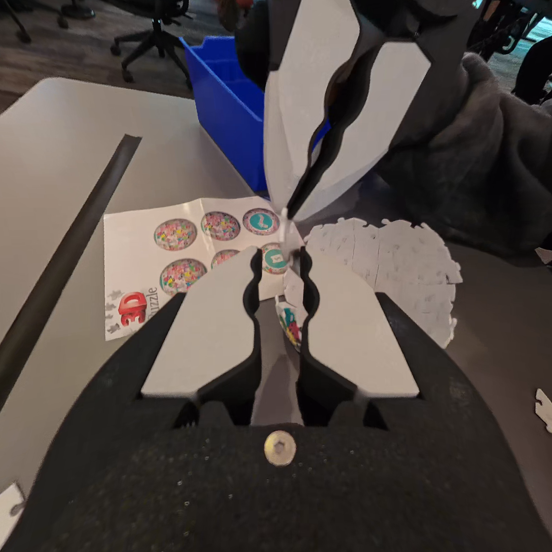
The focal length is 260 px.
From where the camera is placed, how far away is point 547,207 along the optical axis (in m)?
0.284

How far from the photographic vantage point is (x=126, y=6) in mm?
1478

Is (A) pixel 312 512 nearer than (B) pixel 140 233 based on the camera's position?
Yes

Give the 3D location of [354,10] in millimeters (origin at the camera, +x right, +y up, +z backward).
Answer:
(32, 107, -99)

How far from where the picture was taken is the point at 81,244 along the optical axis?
268 millimetres

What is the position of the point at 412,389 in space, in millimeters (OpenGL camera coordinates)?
(33, -27, -63)

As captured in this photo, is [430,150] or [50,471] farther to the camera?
[430,150]

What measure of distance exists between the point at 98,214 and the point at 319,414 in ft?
0.997

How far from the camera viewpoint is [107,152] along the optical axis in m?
0.346

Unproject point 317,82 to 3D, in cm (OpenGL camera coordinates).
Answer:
(1.7, 7.9, -10.2)

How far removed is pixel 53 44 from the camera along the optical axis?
182.1cm

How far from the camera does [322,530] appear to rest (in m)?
0.041

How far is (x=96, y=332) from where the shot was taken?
0.741 ft

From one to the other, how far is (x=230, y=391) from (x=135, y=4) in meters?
2.279

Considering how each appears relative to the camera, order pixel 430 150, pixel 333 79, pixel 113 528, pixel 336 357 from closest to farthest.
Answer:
pixel 113 528
pixel 336 357
pixel 333 79
pixel 430 150

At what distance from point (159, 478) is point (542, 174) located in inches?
16.72

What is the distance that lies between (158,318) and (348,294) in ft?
0.212

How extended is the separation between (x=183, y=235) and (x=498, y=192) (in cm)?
37.6

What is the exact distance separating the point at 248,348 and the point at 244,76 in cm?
46.9

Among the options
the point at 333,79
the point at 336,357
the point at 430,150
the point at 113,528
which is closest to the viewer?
the point at 113,528

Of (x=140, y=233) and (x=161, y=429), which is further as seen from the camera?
(x=140, y=233)

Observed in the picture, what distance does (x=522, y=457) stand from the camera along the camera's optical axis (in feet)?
0.714

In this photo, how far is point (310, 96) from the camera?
0.103 m
